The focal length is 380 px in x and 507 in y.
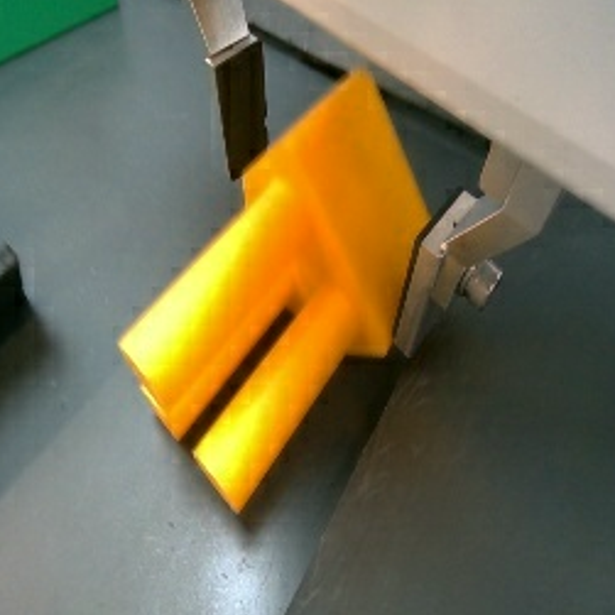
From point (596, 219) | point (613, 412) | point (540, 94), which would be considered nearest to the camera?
point (540, 94)

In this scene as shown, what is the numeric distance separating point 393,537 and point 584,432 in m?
0.048

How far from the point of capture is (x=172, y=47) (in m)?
0.274

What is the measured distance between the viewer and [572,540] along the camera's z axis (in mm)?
74

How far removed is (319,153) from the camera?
115 mm

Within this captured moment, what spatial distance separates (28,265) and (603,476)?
8.39 inches

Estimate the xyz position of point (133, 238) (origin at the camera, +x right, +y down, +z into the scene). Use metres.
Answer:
(-0.084, -0.025, 0.182)

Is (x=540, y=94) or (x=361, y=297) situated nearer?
(x=540, y=94)

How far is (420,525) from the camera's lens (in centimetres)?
9.6

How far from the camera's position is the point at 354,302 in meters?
0.128

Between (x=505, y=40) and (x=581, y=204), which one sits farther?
(x=581, y=204)

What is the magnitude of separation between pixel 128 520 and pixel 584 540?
12.2 cm

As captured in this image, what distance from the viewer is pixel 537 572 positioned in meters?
0.074

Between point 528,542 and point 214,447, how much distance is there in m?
0.077

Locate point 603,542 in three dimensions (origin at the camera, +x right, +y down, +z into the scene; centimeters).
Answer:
(5.5, 3.3, 7.1)

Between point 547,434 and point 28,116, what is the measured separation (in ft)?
0.938

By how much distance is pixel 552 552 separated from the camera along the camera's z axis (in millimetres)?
75

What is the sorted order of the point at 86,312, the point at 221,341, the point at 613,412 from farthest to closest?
the point at 86,312
the point at 221,341
the point at 613,412

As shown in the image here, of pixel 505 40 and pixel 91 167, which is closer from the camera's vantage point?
pixel 505 40

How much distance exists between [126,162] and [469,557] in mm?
211

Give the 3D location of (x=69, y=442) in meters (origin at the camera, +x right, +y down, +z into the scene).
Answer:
(-0.084, 0.036, 0.133)

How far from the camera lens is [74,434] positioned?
0.441 feet

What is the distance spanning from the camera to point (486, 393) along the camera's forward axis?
0.362ft
